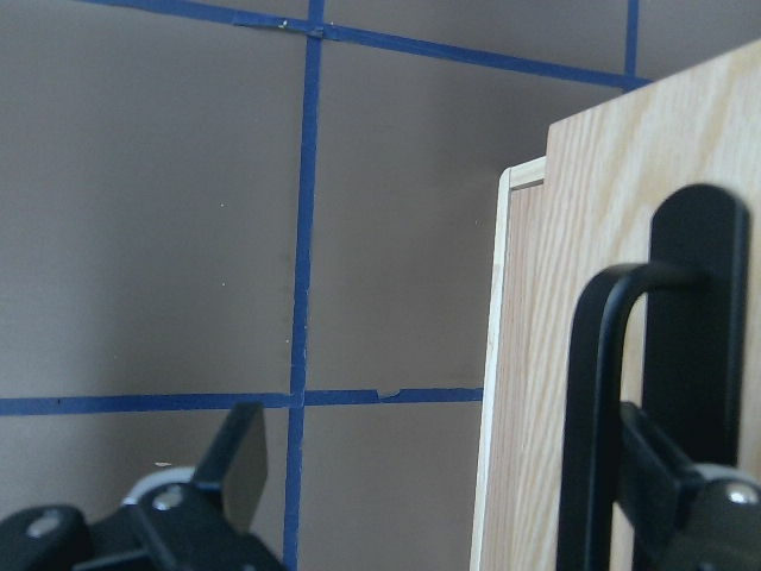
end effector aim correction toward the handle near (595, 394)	0.039 m to the right / 0.016 m up
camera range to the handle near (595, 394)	0.135 m
